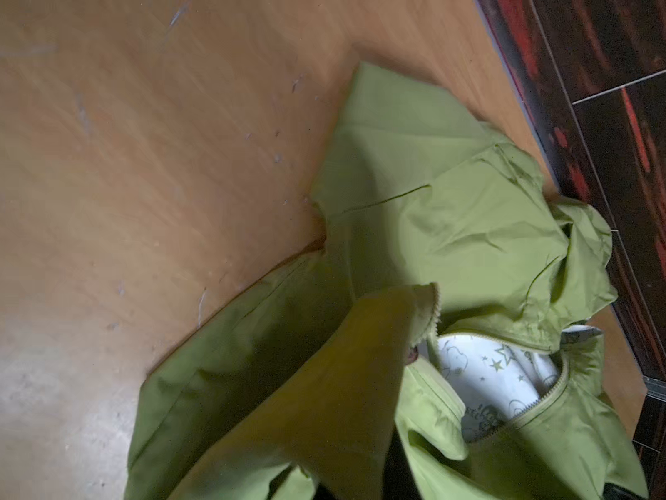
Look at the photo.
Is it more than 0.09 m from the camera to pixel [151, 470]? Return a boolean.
true
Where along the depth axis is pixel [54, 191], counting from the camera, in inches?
about 7.3 in
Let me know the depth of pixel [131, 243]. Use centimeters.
about 20.0 cm
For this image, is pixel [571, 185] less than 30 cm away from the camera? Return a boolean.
false
